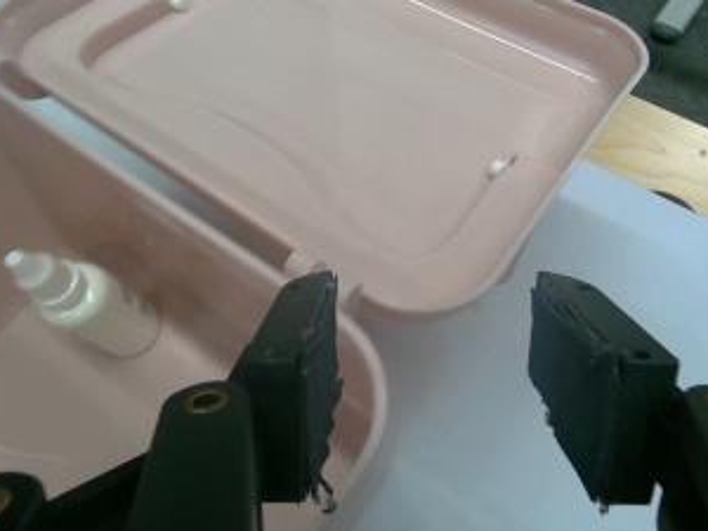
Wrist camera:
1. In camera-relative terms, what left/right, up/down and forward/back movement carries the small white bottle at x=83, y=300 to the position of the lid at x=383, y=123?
0.125 m to the right, 0.070 m up, 0.012 m back
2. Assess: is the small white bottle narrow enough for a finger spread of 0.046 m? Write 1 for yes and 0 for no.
1
